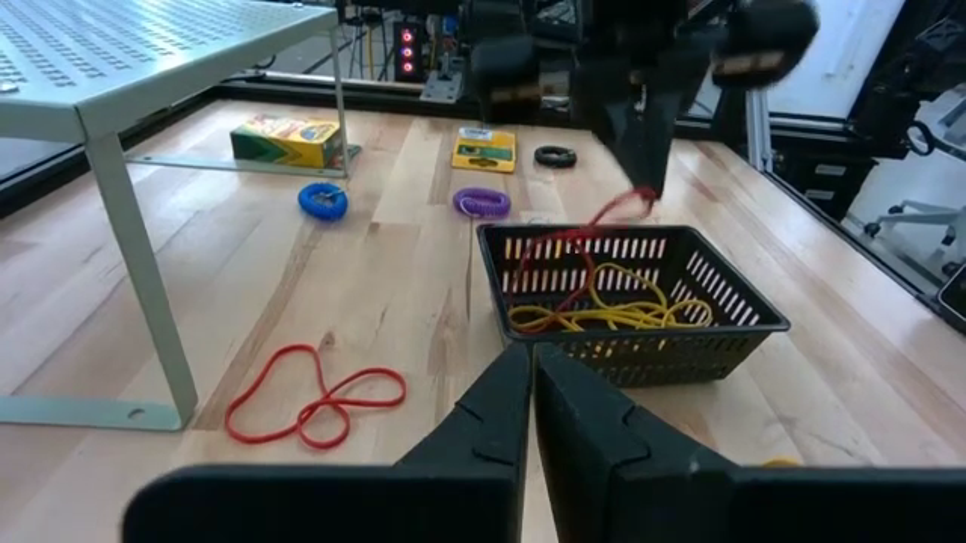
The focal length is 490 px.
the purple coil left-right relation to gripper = Left.
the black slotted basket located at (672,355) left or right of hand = Right.
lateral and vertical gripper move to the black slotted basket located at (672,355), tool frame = 0.09m to the right, 0.08m down.
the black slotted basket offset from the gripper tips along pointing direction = 0.14m.
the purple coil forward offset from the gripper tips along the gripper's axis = 0.36m.
